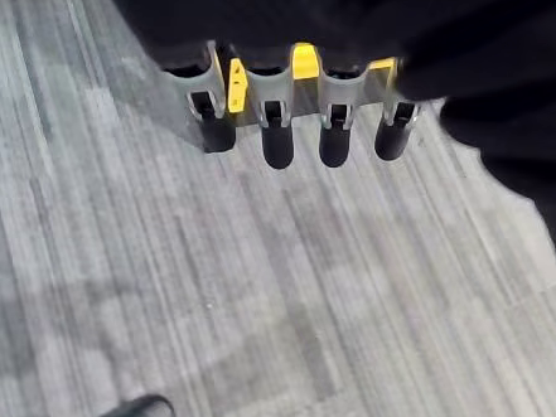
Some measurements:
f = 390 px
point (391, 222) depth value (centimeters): 74.9
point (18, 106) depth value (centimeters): 65.8
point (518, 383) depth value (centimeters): 68.6
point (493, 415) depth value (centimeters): 65.2
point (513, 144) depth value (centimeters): 6.7
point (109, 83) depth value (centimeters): 71.2
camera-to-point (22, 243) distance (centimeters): 58.3
